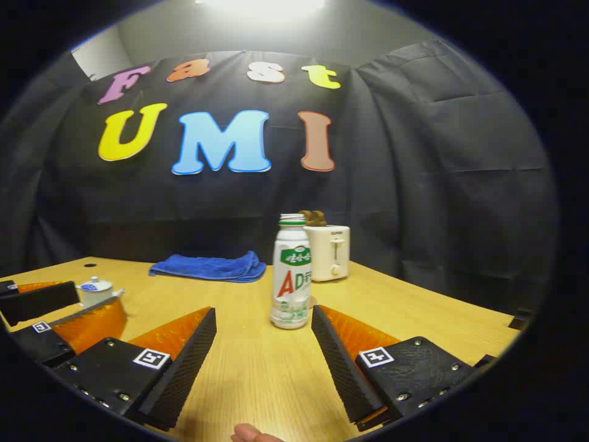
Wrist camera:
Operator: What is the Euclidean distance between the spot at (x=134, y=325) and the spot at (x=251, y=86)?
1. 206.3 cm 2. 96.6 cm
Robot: 2
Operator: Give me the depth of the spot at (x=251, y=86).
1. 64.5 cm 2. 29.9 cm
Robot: 1
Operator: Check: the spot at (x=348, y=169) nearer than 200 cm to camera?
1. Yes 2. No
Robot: 1
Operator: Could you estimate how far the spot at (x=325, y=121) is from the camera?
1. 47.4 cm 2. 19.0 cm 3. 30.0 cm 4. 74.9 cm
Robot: 4
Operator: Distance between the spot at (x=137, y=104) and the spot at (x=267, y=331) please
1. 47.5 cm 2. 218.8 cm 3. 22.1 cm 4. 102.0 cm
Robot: 4
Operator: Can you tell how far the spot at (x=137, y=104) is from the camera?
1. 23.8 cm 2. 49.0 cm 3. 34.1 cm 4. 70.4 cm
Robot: 2
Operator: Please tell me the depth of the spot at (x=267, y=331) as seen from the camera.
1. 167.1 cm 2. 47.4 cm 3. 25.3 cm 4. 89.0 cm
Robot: 3
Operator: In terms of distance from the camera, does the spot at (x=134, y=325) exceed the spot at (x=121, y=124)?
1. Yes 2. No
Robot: 2
